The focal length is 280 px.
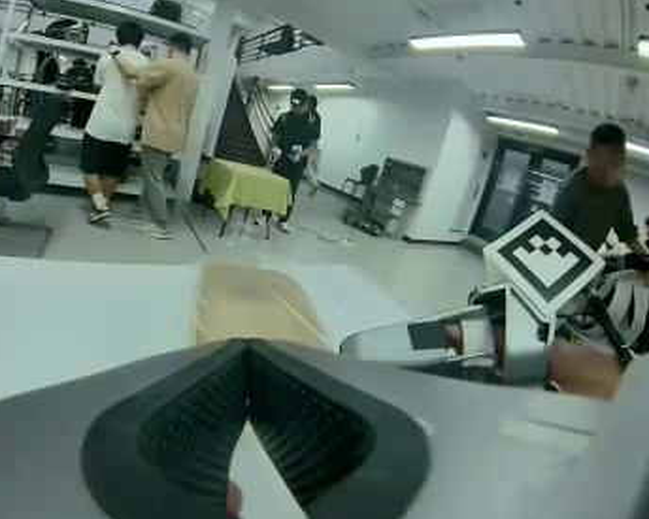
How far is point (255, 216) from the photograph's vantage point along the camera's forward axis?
3512 mm

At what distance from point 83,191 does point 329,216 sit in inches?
151.70

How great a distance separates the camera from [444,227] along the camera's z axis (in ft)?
18.984

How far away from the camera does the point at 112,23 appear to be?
170.5 centimetres

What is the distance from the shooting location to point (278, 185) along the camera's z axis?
8.653ft

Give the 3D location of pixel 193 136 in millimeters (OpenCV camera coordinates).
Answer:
(-1451, -1379, 2770)

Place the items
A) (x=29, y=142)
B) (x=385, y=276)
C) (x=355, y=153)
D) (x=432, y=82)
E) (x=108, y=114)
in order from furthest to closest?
1. (x=355, y=153)
2. (x=432, y=82)
3. (x=385, y=276)
4. (x=108, y=114)
5. (x=29, y=142)

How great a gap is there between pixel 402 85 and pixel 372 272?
12.479ft

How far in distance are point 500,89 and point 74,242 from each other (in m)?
6.004

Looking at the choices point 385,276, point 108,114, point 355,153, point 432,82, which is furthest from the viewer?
point 355,153

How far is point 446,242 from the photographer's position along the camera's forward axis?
6.357 meters

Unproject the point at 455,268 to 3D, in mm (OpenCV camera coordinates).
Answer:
(2127, 191, 4681)

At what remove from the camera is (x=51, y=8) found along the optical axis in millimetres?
1216

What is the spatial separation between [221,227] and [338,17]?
3300 millimetres

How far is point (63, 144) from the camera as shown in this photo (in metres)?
2.118

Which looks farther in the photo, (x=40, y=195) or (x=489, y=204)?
(x=489, y=204)

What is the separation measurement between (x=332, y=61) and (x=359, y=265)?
168.25 inches

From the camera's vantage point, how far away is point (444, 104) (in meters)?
4.432

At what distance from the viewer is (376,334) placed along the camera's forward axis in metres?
0.210

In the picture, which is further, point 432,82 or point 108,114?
point 432,82

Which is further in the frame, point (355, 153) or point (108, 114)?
point (355, 153)

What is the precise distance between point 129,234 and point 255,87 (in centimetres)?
568.6

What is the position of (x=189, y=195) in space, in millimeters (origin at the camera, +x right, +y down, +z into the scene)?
(-1596, -745, 3069)
